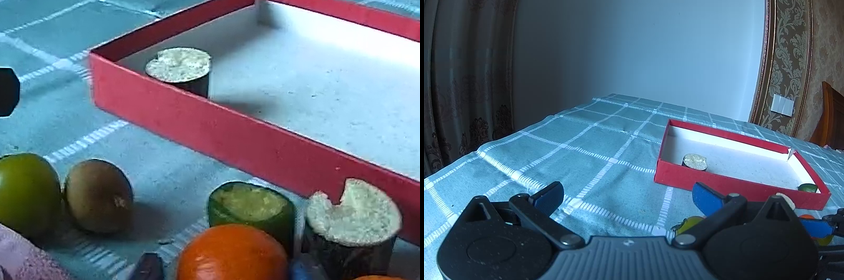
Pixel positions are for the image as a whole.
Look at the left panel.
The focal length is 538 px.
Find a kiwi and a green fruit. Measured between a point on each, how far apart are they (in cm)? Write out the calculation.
Kiwi: pixel (98, 196), depth ≈ 20.6 cm
Green fruit: pixel (20, 194), depth ≈ 19.6 cm
Difference in the image plane ≈ 3.0 cm
Depth difference = 20.6 − 19.6 = 1.0 cm
Distance = √(difference in the image plane² + depth difference²) = √(3.0² + 1.0²) = 3.2 cm
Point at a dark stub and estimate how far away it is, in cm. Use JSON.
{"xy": [352, 231], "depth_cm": 17.8}
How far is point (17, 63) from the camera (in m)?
0.358
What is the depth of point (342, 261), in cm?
17.6
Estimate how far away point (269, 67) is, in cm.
35.9
